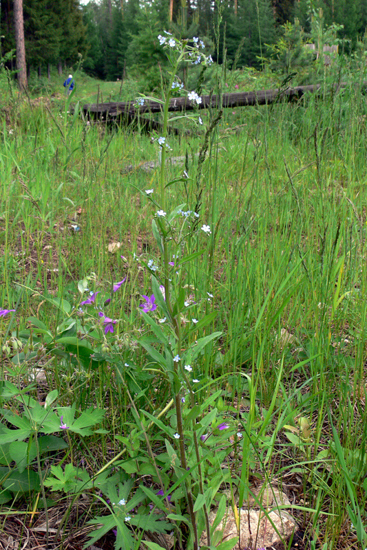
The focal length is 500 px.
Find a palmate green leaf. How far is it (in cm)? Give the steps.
Position in the image: (80, 421)
Edge pixels: (45, 423), (102, 418)
Size in the image = √((102 − 45)² + (423 − 418)²) = 57 px
Real size ≈ 8.8 cm
Depth = focal length × real size / size in the image = 500 × 8.8 / 57 = 77.2 cm
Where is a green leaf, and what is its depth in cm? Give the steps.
Position in the image: (23, 454)
Edge pixels: (21, 441), (23, 471)
Size in the image = √((23 − 21)² + (471 − 441)²) = 30 px
Real size ≈ 4.4 cm
Depth = focal length × real size / size in the image = 500 × 4.4 / 30 = 73.3 cm
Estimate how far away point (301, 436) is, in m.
0.849
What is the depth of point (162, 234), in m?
0.647
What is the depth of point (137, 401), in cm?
86.2
